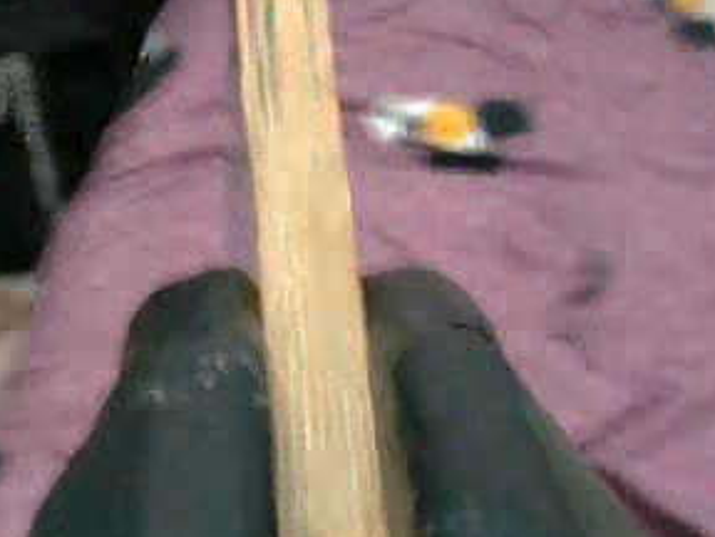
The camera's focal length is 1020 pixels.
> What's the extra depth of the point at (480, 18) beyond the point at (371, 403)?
~81.2 cm
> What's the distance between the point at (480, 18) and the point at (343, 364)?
~84.7 cm
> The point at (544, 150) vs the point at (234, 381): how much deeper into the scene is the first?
~68.1 cm
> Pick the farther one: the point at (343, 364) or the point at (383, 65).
The point at (383, 65)
